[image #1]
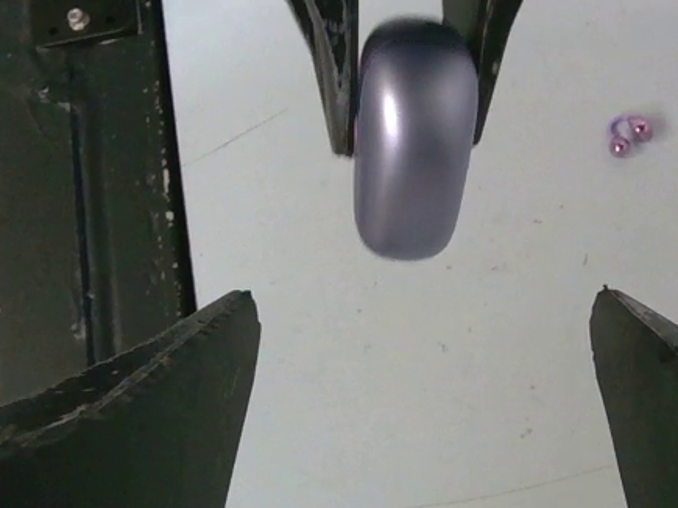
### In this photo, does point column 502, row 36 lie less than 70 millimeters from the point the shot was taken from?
no

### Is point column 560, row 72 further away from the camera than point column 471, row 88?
yes

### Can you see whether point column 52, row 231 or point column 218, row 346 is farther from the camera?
It's point column 52, row 231.

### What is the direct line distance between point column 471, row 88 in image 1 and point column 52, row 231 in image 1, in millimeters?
374 millimeters

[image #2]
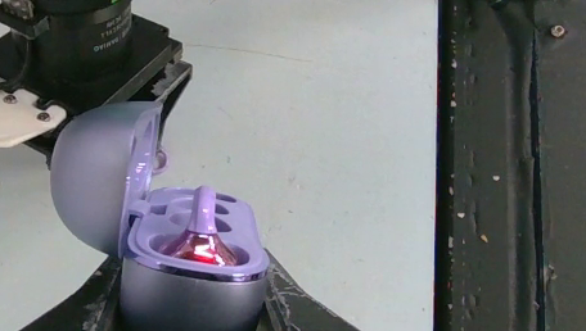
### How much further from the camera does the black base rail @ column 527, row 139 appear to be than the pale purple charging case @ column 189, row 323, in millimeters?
Roughly 327 millimeters farther from the camera.

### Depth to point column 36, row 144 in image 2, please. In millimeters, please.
240 millimeters, roughly.

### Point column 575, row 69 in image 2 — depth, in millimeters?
Roughly 447 millimeters.

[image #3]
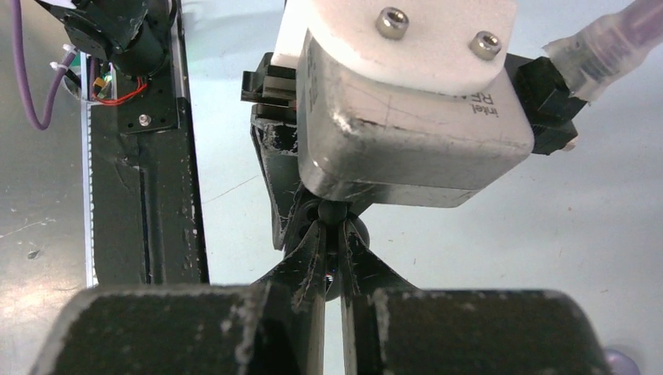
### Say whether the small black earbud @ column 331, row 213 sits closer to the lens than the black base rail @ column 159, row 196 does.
yes

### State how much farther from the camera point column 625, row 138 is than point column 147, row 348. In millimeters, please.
Approximately 416 millimeters.

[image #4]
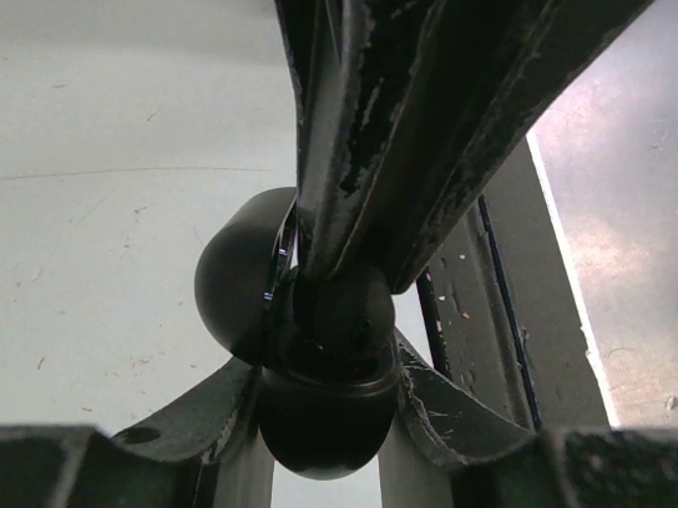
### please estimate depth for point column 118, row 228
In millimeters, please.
341 millimeters or so.

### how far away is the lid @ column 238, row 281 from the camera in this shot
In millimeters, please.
I'd say 88 millimeters.

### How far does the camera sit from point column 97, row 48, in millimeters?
Estimated at 382 millimeters.

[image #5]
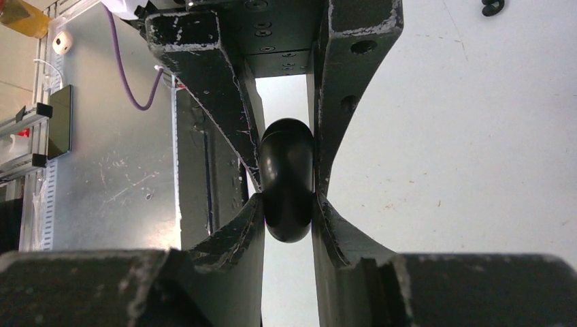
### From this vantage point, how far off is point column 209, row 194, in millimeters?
It's about 449 millimeters away.

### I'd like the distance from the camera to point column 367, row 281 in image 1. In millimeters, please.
420 millimeters from the camera.

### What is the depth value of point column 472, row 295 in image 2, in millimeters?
Roughly 382 millimeters.

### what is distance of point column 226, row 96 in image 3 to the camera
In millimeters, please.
The depth is 436 millimeters.

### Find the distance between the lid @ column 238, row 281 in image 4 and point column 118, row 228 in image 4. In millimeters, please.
My estimate is 283 millimeters.

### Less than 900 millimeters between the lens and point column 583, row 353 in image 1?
yes

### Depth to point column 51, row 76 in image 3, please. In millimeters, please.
Estimated at 431 millimeters.

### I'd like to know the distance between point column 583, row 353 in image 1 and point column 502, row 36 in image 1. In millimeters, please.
They're about 282 millimeters apart.

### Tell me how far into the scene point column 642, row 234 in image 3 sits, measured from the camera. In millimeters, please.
About 421 millimeters.

